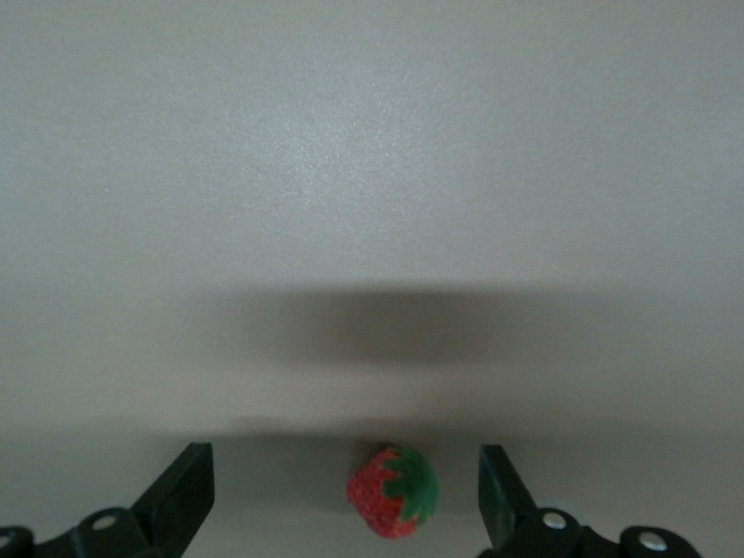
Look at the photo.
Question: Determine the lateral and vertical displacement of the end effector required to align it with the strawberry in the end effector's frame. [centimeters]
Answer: right 1.7 cm, down 1.6 cm

